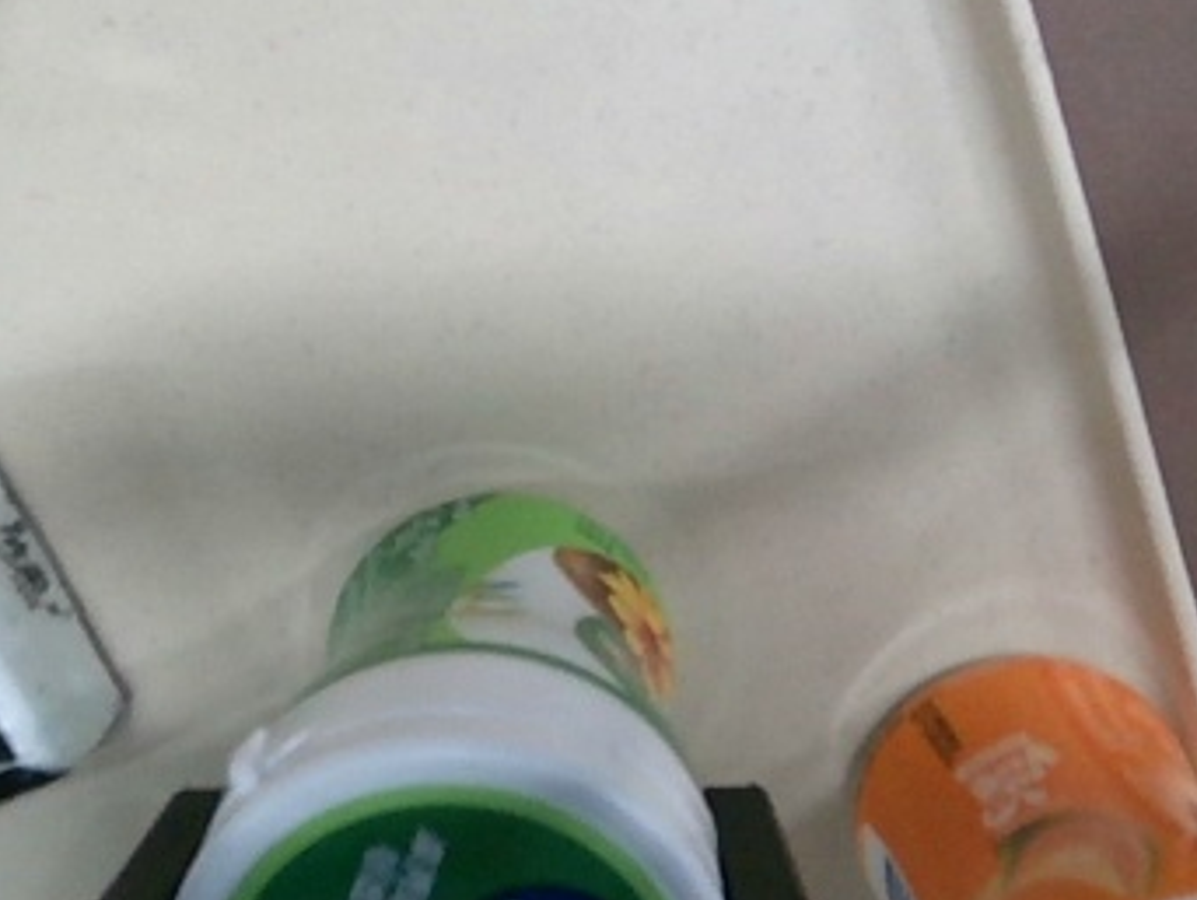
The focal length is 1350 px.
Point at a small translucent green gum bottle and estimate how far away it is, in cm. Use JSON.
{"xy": [463, 849], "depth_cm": 12.2}
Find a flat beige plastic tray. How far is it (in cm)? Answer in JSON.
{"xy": [586, 96], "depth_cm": 18.7}
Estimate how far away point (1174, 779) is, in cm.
17.5
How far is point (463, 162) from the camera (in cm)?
18.9
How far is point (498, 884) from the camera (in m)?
0.122
